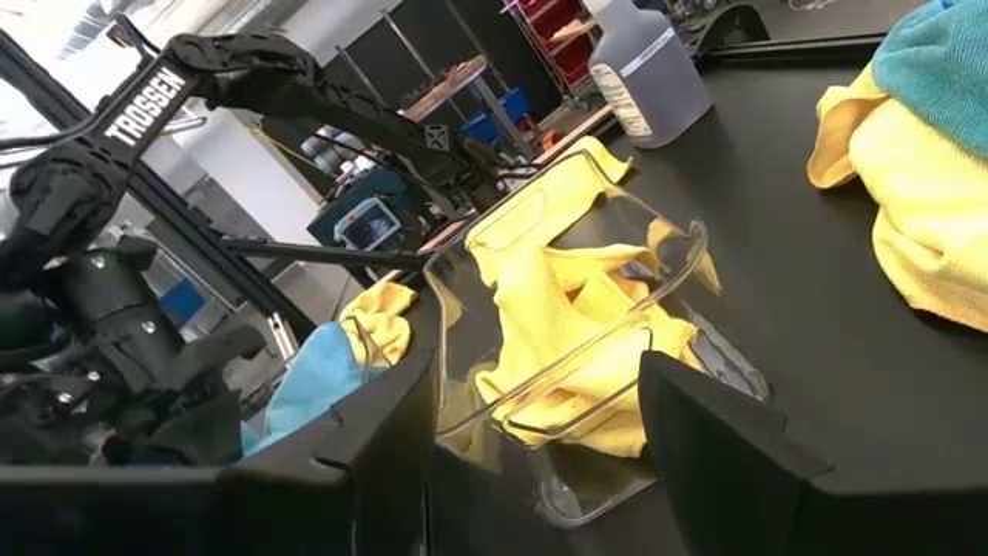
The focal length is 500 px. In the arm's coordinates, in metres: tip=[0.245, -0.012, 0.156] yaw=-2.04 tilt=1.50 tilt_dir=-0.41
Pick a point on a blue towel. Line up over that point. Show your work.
Blue towel: at (931, 56)
Spot straight below the gripper: below the picture
Gap right in the picture ≈ 0.229 m
Gap up in the picture ≈ 0.228 m
Picture right, in the arm's axes = (cos(yaw), sin(yaw)) = (cos(-2.04), sin(-2.04)) = (-0.452, -0.892)
Picture up, in the arm's axes = (-sin(yaw), cos(yaw)) = (0.892, -0.452)
Move = gap right × picture right + gap up × picture up = 0.229 × (-0.452, -0.892) + 0.228 × (0.892, -0.452) = (0.100, -0.307) m
Goal = tip + move = (0.245, -0.012) + (0.100, -0.307) = (0.345, -0.319) m
Length of the move = √(0.100² + (-0.307)²) = 0.323 m
Lined up to begin with (within 0.02 m)? 0.323 ≥ 0.02, so no
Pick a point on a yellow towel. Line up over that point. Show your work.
Yellow towel: at (923, 178)
Spot straight below the gripper: below the picture
Gap right in the picture ≈ 0.173 m
Gap up in the picture ≈ 0.173 m
Picture right, in the arm's axes = (cos(yaw), sin(yaw)) = (cos(-2.04), sin(-2.04)) = (-0.452, -0.892)
Picture up, in the arm's axes = (-sin(yaw), cos(yaw)) = (0.892, -0.452)
Move = gap right × picture right + gap up × picture up = 0.173 × (-0.452, -0.892) + 0.173 × (0.892, -0.452) = (0.076, -0.233) m
Goal = tip + move = (0.245, -0.012) + (0.076, -0.233) = (0.321, -0.245) m
Length of the move = √(0.076² + (-0.233)²) = 0.245 m
Lined up to begin with (within 0.02 m)? 0.245 ≥ 0.02, so no
